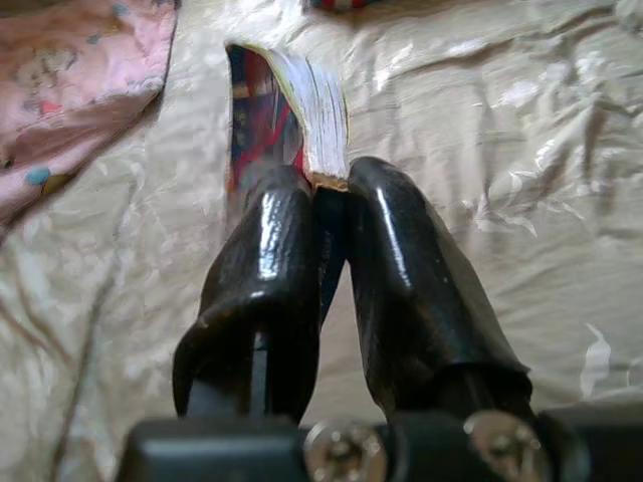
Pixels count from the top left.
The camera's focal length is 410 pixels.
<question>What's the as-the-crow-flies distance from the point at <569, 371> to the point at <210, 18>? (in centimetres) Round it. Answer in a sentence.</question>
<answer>The distance is about 104 cm.</answer>
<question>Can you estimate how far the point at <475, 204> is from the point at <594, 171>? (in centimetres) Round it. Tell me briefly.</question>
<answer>Close to 15 cm.</answer>
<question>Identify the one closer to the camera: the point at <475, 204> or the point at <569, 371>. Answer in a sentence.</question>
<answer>The point at <569, 371> is nearer.</answer>
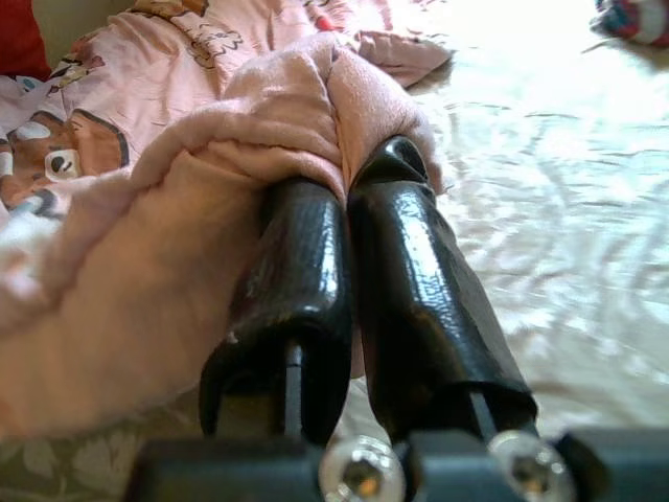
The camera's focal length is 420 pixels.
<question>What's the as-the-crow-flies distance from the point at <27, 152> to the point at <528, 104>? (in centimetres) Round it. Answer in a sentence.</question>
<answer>The distance is about 78 cm.</answer>
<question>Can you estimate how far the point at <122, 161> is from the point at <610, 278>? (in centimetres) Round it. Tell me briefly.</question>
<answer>Close to 63 cm.</answer>
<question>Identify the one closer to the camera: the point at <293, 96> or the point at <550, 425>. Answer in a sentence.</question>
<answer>The point at <293, 96> is nearer.</answer>
